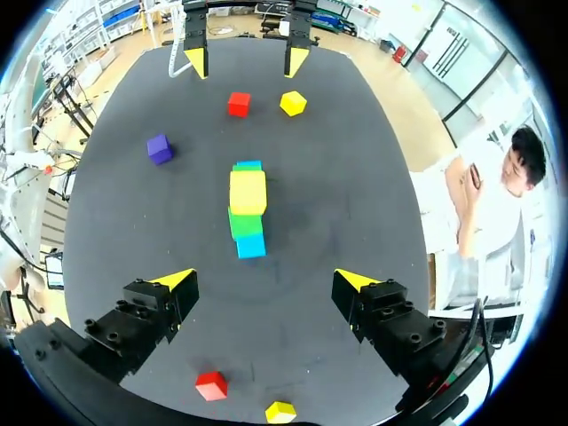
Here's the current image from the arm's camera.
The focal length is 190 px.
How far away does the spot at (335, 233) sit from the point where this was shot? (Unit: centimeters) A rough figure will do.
Estimated at 25 cm.
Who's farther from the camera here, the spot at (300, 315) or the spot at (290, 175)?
That's the spot at (290, 175).
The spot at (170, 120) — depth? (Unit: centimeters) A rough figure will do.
I'd say 27 cm.
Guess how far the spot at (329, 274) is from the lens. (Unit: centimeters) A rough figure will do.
Close to 23 cm.
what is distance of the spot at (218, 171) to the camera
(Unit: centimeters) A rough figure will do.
Approximately 25 cm.
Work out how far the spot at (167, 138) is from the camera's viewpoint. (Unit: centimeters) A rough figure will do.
Maybe 23 cm.
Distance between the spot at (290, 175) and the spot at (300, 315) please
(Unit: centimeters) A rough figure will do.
19 cm or so.
